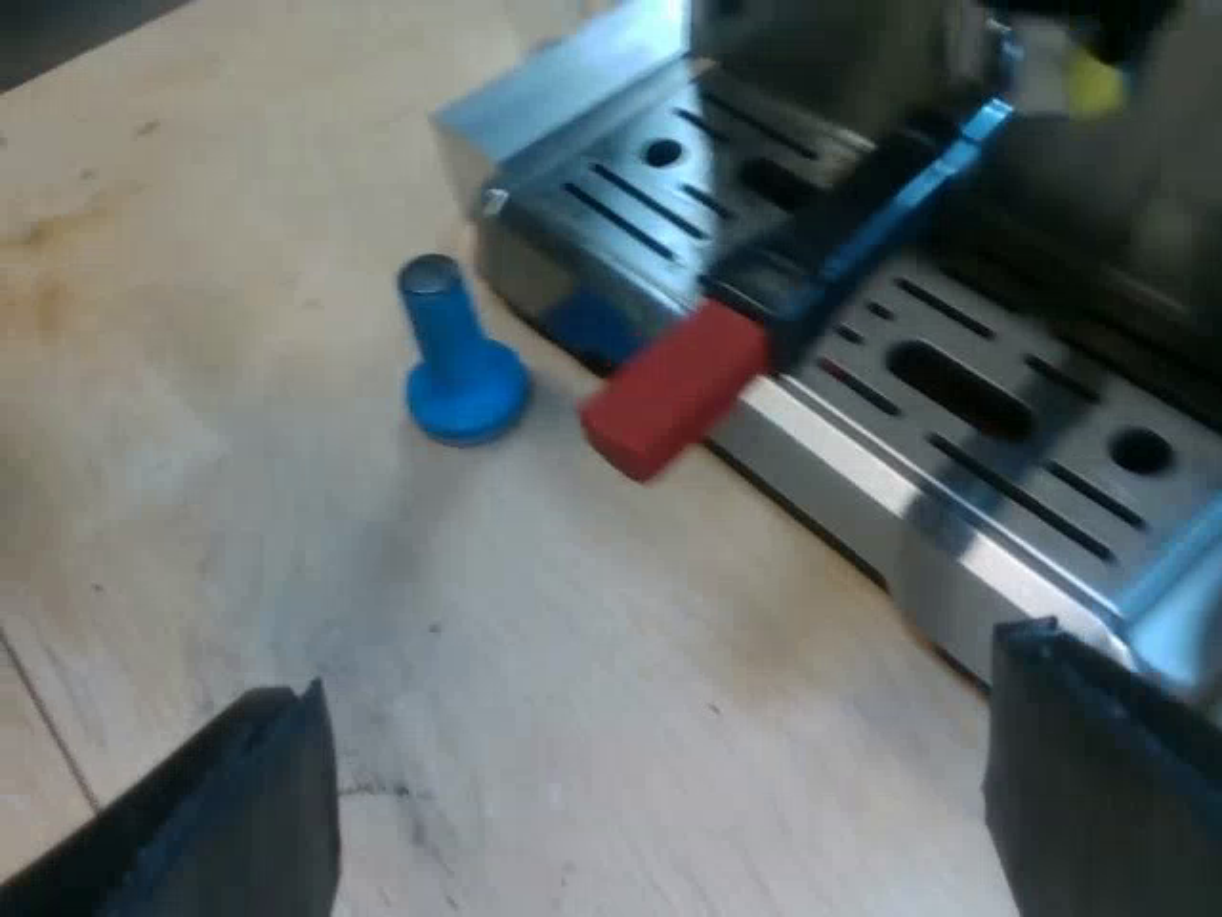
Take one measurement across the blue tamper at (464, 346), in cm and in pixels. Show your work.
True size ≈ 7.3 cm
Endpoints: (459, 265), (471, 445)
Apparent size = √((471 − 459)² + (445 − 265)²) = 180 px
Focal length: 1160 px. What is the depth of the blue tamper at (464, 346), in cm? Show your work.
Distance = focal length × true size / apparent size = 1160 × 7.3 / 180 = 47.0 cm
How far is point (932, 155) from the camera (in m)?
0.303
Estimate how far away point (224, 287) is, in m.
0.546
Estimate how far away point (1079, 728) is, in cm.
9.1
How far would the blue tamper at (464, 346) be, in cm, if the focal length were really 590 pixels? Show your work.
Distance = focal length × true size / apparent size = 590 × 7.3 / 180 = 23.9 cm
